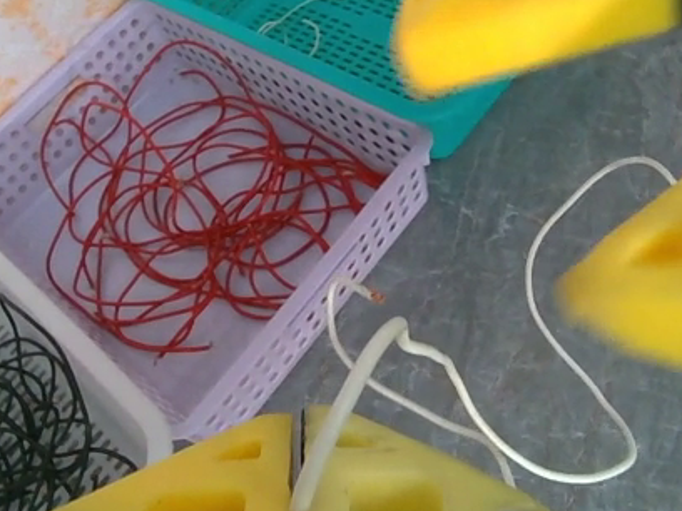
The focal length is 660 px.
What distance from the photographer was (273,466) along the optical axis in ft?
0.248

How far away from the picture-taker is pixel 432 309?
46.1 cm

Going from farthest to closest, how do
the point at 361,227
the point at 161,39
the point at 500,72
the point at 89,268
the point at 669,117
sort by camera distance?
the point at 161,39 > the point at 89,268 > the point at 669,117 > the point at 361,227 > the point at 500,72

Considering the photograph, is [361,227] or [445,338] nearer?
[361,227]

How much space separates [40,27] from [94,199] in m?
0.155

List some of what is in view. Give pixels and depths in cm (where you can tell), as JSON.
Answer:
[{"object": "lilac basket", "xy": [311, 299], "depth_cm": 40.0}, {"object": "red cables", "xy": [183, 216]}, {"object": "off-white cable", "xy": [532, 281]}]

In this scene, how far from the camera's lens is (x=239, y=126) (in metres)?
0.576

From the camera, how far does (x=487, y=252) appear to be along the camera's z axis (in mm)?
472

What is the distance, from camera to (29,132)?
0.555 metres

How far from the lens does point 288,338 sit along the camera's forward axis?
1.397 feet

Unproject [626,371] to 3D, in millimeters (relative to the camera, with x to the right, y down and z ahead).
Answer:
(172, 70, 415)

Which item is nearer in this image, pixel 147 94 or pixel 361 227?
pixel 361 227

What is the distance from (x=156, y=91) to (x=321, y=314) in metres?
0.310

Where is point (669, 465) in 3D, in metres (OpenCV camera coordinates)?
(0.183, 0.116, 0.388)

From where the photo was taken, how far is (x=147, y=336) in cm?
49.6

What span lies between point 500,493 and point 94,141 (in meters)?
0.601

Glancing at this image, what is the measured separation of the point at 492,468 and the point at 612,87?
0.991 feet

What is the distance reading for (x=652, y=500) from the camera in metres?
0.382
